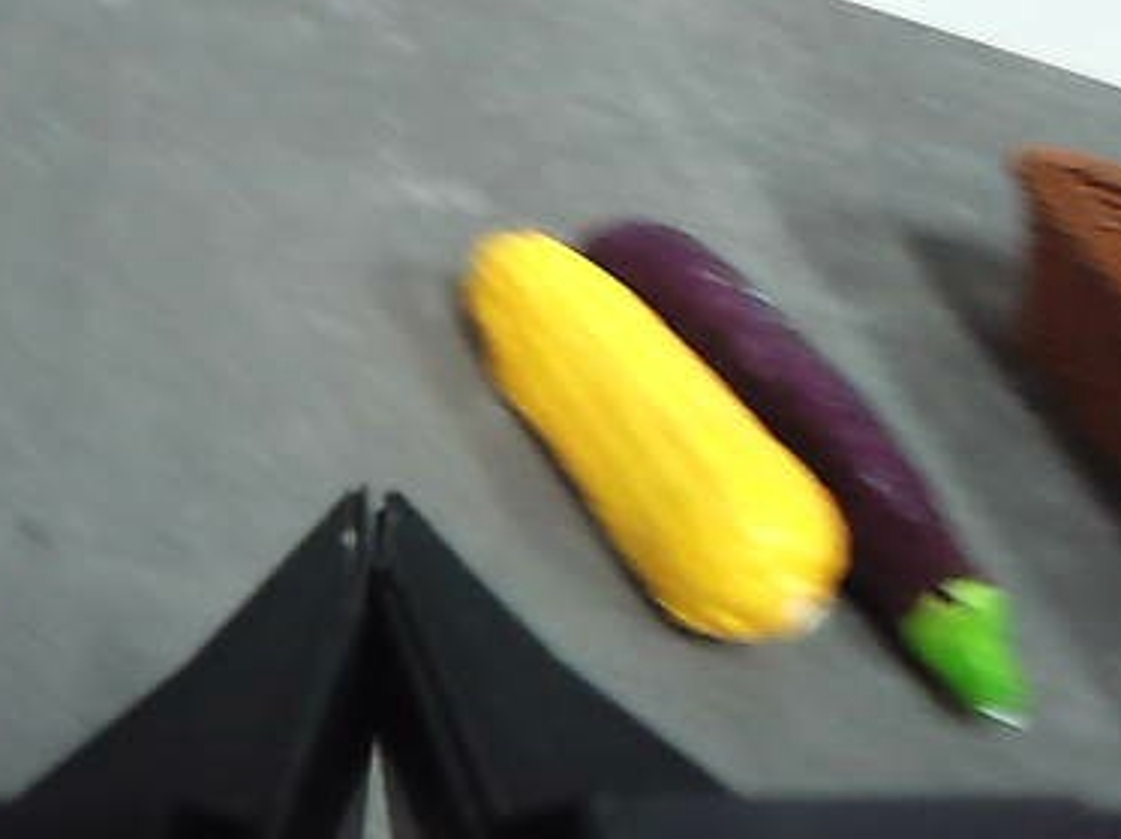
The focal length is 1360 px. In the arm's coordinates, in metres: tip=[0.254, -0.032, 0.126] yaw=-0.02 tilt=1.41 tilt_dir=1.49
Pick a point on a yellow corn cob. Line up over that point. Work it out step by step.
Yellow corn cob: at (650, 434)
Where the gripper would land: below the picture
Error right in the picture: about 0.100 m
Error up in the picture: about 0.157 m
Picture right, in the arm's axes = (cos(yaw), sin(yaw)) = (cos(-0.02), sin(-0.02)) = (1.000, -0.020)
Picture up, in the arm's axes = (-sin(yaw), cos(yaw)) = (0.020, 1.000)
Move = error right * picture right + error up * picture up = 0.100 * (1.000, -0.020) + 0.157 * (0.020, 1.000) = (0.103, 0.155) m
Target = tip + move = (0.254, -0.032) + (0.103, 0.155) = (0.357, 0.123) m
Distance to move = sqrt(0.103^2 + 0.155^2) = 0.186 m
Lined up to begin with (within 0.02 m)? 0.186 >= 0.02, so no
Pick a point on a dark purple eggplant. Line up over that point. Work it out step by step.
Dark purple eggplant: at (803, 422)
Where the gripper would land: below the picture
Error right in the picture: about 0.148 m
Error up in the picture: about 0.183 m
Picture right, in the arm's axes = (cos(yaw), sin(yaw)) = (cos(-0.02), sin(-0.02)) = (1.000, -0.020)
Picture up, in the arm's axes = (-sin(yaw), cos(yaw)) = (0.020, 1.000)
Move = error right * picture right + error up * picture up = 0.148 * (1.000, -0.020) + 0.183 * (0.020, 1.000) = (0.152, 0.180) m
Target = tip + move = (0.254, -0.032) + (0.152, 0.180) = (0.406, 0.148) m
Distance to move = sqrt(0.152^2 + 0.180^2) = 0.236 m
Lined up to begin with (within 0.02 m)? 0.236 >= 0.02, so no
